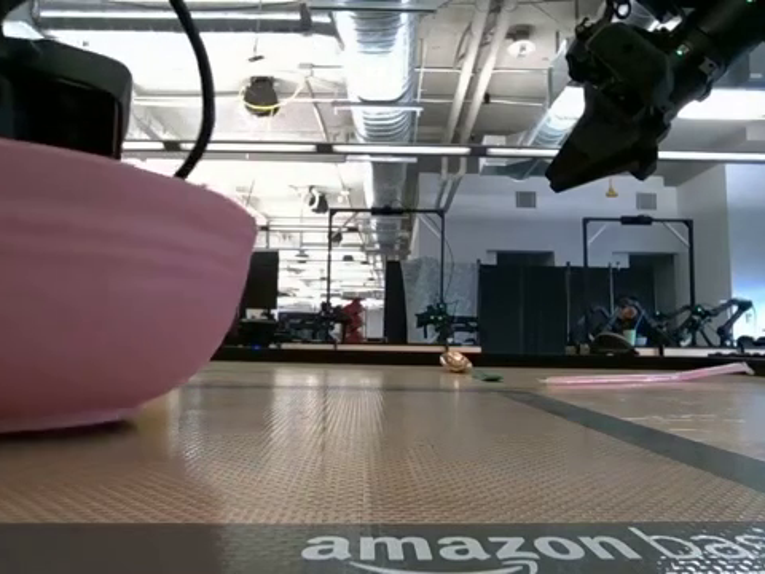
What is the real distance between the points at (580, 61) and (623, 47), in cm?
10.2
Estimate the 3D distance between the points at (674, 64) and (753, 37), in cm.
6.1
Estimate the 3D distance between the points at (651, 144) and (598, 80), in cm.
7.7
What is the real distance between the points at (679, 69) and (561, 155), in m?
0.106
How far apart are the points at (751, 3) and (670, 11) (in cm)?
6.6
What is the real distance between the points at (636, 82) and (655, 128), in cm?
10.9
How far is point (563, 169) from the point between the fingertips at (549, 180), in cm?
2.4
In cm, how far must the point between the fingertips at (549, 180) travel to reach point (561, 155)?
2.8
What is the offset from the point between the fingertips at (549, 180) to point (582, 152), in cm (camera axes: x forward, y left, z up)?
-3.2, -1.8, 1.7
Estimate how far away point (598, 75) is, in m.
0.467
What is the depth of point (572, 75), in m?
0.489
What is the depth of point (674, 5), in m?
0.430
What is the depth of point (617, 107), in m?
0.402
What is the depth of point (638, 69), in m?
0.356
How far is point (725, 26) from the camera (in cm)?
39.9
